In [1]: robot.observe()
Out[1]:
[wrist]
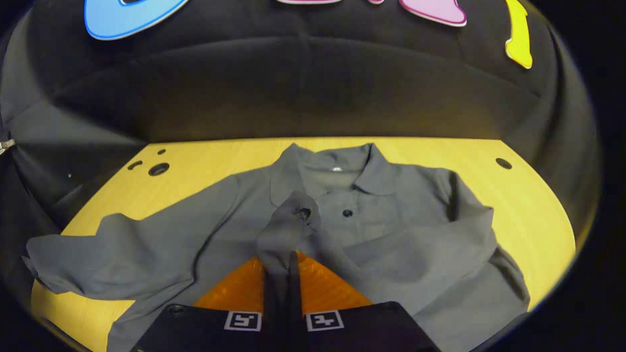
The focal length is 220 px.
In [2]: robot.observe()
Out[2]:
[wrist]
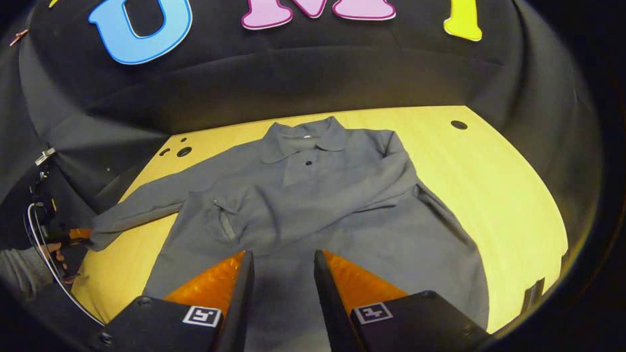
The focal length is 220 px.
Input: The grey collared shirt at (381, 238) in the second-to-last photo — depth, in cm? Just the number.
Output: 24.8
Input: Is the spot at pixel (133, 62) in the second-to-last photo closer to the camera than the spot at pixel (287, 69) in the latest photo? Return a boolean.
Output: True
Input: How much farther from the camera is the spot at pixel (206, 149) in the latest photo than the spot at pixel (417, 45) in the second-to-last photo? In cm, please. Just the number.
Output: 28.4
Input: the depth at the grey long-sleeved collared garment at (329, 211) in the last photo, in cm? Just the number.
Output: 32.5
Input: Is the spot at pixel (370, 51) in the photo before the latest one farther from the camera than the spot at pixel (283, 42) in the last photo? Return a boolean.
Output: False
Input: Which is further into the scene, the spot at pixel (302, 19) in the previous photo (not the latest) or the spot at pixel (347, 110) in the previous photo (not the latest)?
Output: spot at pixel (347, 110) in the previous photo (not the latest)
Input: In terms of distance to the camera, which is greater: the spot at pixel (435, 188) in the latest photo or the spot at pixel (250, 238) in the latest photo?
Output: spot at pixel (435, 188) in the latest photo
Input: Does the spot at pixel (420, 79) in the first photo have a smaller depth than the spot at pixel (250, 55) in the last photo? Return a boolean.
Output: True
